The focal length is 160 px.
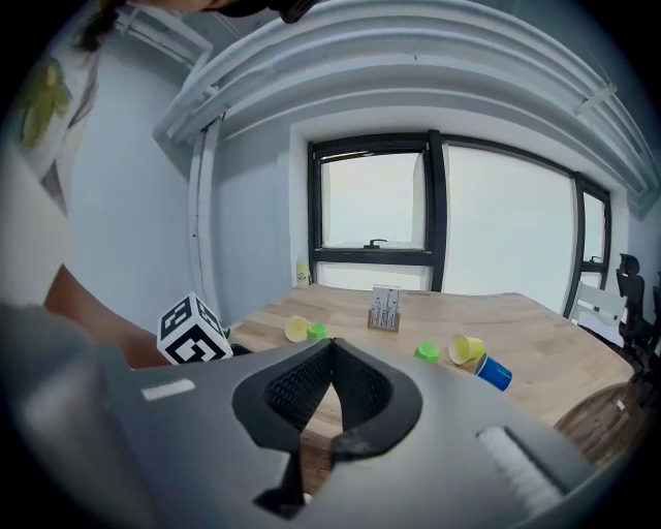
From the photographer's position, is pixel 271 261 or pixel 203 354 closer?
pixel 203 354

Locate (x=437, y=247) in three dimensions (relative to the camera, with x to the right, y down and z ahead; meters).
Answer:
(0.674, -0.090, 0.894)

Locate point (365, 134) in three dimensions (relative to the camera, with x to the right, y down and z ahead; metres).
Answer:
(0.234, -0.924, 0.940)

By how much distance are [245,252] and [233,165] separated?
2.356 ft

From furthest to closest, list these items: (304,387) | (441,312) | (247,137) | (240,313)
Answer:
1. (240,313)
2. (247,137)
3. (441,312)
4. (304,387)

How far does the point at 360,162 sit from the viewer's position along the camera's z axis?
41.11 inches

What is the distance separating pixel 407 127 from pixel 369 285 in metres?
1.17

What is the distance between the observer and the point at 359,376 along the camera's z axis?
0.07 meters

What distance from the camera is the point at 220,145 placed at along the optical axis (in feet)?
3.32

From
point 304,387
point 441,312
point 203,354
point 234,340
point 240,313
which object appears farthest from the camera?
point 240,313

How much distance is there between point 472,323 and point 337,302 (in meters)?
0.55

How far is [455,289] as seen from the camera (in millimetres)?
945

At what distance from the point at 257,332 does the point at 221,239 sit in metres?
1.08

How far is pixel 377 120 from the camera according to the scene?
2.498 ft

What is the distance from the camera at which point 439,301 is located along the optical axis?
0.63 meters

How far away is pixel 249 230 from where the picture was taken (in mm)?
1037

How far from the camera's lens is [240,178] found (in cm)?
100.4

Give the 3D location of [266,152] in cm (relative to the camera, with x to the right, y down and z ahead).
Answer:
(-45.3, -74.9, 89.5)

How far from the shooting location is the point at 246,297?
1158 mm

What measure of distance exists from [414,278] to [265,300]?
3.610 feet

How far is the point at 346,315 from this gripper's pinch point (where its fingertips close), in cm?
49.5

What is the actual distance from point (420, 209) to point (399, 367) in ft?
3.83

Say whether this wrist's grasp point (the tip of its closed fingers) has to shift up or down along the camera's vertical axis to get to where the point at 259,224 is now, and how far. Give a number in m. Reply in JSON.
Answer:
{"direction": "up", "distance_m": 0.305}

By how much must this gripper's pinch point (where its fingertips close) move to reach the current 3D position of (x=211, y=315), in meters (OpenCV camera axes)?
(-0.163, 0.023, 0.072)

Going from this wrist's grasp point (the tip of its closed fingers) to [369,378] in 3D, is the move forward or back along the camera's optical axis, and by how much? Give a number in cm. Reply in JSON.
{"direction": "back", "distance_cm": 3.9}

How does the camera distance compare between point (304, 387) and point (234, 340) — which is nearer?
point (304, 387)
